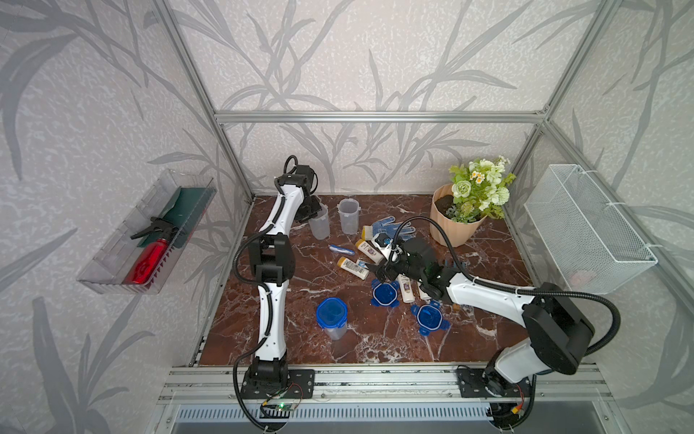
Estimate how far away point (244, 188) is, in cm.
117.3
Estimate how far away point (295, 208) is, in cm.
73.0
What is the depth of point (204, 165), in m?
0.94
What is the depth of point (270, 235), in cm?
63.6
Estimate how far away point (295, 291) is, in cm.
93.6
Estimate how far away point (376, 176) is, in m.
1.21
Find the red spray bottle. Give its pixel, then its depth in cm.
(162, 230), 66.1 cm
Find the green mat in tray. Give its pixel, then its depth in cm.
(186, 205), 77.7 cm
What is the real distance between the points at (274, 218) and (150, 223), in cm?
31.4
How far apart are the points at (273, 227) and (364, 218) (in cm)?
55.5
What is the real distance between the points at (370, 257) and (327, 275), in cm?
17.2
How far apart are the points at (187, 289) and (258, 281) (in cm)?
38.6
